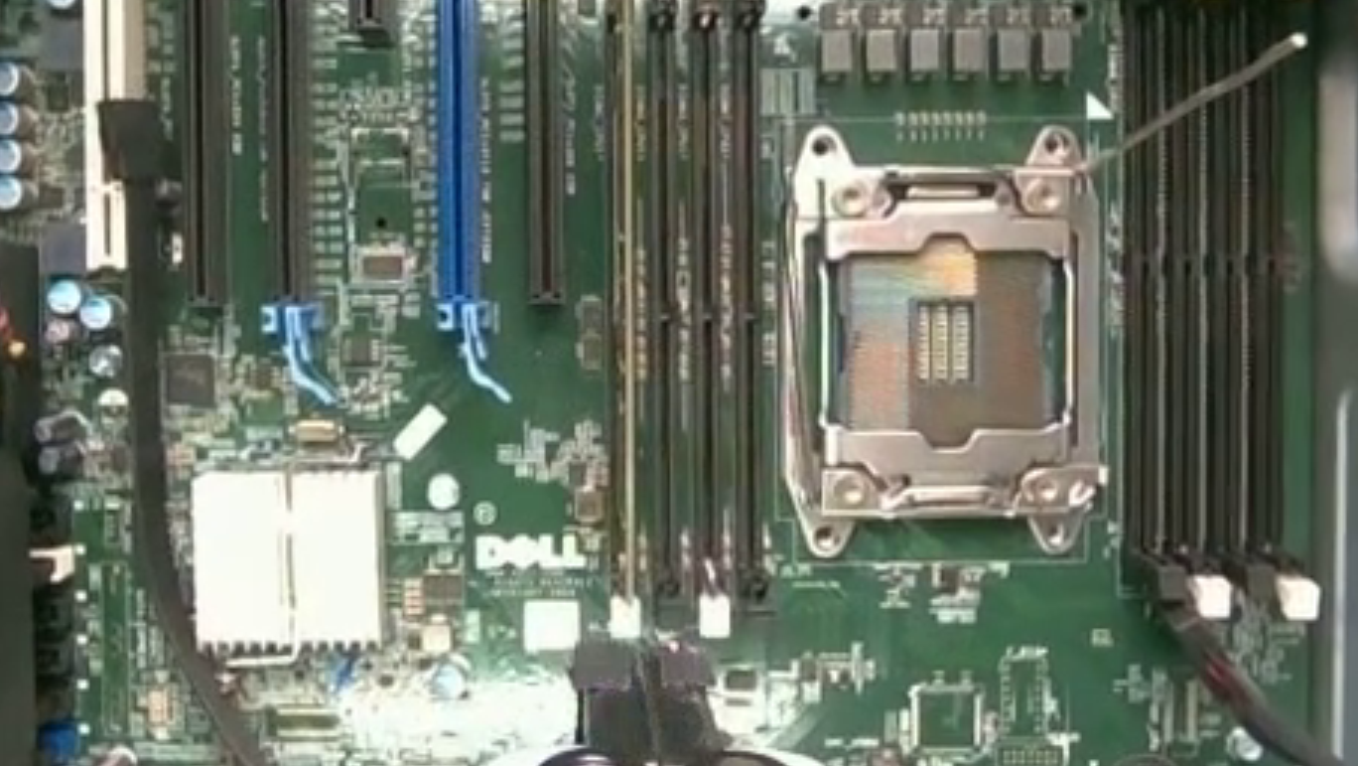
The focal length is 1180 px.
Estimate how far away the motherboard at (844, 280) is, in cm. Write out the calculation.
Physical span ≈ 30.2 cm
Opposite edges: (45, 291), (1304, 274)
Span in pixels = √((1304 − 45)² + (291 − 274)²) = 1259 px
Depth = focal length × physical span ÷ span in pixels = 1180 × 30.2 ÷ 1259 = 28.3 cm
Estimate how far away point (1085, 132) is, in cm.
28.1
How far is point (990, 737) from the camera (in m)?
0.284
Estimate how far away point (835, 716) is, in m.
0.284
